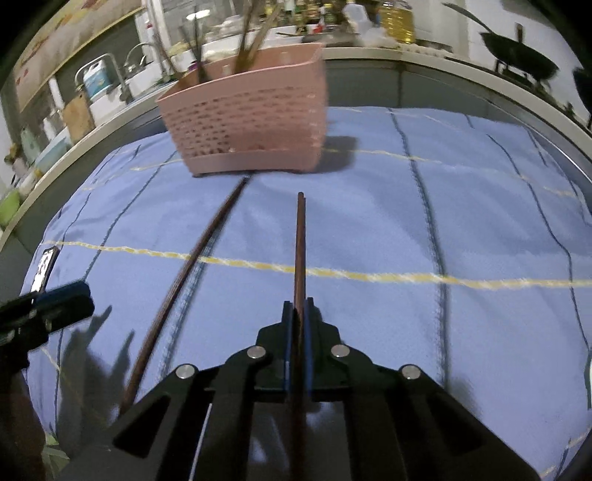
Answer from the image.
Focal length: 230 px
The camera is separated from the spot at pixel <401, 163> by 7.9 inches.
The camera is separated from the spot at pixel <426, 246> by 5.4 inches.
The camera is separated from the spot at pixel <212, 121> by 6.8 inches.
The camera is separated from the spot at pixel <259, 386> by 2.6 inches.
The camera is separated from the spot at pixel <275, 171> by 8.3 inches.
The camera is separated from the spot at pixel <380, 173> by 7.5 inches.
